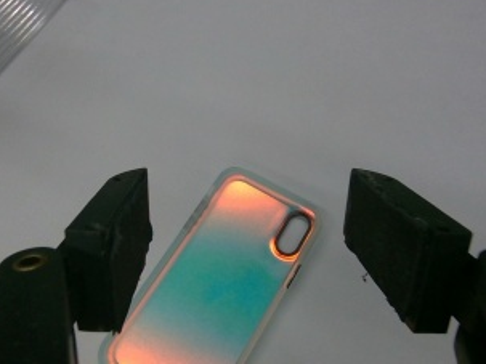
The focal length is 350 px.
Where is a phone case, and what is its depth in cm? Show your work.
Location: (223, 284)
Endpoints: (165, 255), (267, 324)
Span in the image = sqrt((267 - 165)^2 + (324 - 255)^2) = 123 px
Real span: about 7.6 cm
Distance = focal length * real span / span in the image = 350 * 7.6 / 123 = 21.6 cm
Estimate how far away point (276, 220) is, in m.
0.222
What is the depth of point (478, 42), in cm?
25.0
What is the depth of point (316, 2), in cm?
29.8
